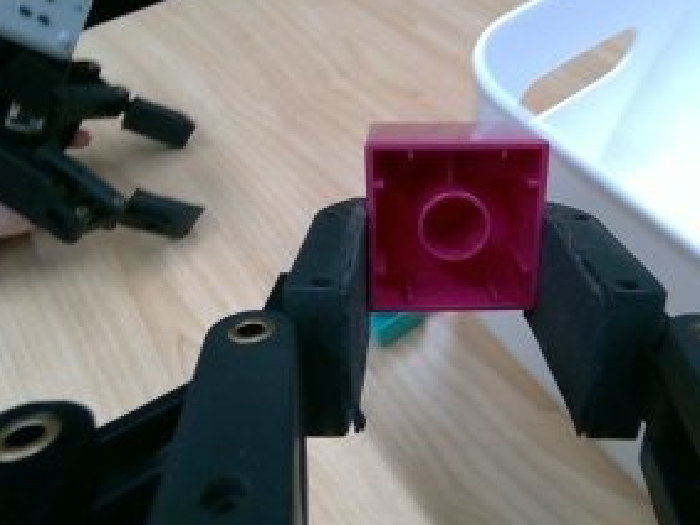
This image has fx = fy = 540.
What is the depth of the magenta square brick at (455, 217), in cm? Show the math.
True size ≈ 3.1 cm
Edge pixels: (369, 217), (540, 217)
Size in pixels = 540 − 369 = 171 px
Depth = focal length × true size / size in pixels = 540 × 3.1 / 171 = 9.8 cm
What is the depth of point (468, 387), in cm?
25.9
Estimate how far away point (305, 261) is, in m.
0.08
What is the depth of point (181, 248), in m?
0.31
